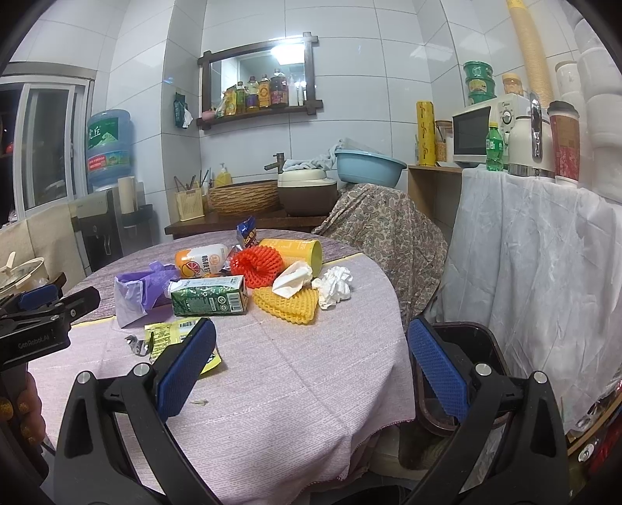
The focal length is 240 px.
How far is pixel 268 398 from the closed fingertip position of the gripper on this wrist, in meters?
0.136

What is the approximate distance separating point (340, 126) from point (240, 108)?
1.919 ft

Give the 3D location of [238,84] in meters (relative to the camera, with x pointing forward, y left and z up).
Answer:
(1.092, 0.427, 0.966)

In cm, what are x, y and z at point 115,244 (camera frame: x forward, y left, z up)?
(84.1, 91.8, 3.1)

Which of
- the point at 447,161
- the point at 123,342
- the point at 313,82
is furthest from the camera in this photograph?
the point at 313,82

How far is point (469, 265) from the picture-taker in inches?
24.01

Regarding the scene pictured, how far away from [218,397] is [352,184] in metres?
0.993

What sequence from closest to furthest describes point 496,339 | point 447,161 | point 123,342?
1. point 123,342
2. point 496,339
3. point 447,161

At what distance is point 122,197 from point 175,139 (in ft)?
1.445

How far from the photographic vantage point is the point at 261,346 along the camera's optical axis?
0.272 meters

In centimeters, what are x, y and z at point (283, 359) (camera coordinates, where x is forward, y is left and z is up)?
(25.3, 3.2, -12.4)

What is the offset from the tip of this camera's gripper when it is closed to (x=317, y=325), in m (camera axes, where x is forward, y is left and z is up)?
(0.182, -0.006, -0.064)

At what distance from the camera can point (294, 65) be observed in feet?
3.651

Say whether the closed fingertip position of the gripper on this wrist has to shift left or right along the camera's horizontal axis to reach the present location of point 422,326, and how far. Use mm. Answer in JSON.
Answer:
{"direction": "right", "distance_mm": 49}

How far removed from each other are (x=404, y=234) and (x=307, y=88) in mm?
967

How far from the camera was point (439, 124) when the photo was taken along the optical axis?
974 millimetres

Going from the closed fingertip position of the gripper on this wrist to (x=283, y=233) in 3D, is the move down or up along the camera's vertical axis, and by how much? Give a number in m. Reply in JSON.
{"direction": "up", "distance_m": 0.091}

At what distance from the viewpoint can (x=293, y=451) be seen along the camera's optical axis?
14.3 centimetres

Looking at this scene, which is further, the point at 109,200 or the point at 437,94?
the point at 437,94

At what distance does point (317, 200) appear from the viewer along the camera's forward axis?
0.922 m

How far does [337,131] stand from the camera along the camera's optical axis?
1.243 metres

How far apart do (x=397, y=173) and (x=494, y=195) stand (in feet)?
1.710

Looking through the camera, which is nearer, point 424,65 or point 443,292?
point 443,292

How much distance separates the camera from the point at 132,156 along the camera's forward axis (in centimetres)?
94.2

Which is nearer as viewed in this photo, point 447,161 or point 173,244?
point 173,244

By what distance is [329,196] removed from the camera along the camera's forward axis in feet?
3.070

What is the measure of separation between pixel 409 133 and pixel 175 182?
1.351 meters
